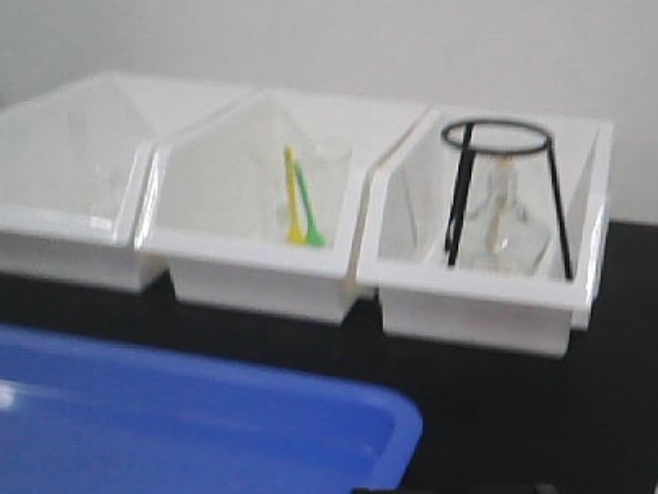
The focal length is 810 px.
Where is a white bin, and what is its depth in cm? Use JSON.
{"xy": [215, 221], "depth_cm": 62.9}
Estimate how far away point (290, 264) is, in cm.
53.7
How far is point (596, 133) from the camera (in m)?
0.67
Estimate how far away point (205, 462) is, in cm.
44.3
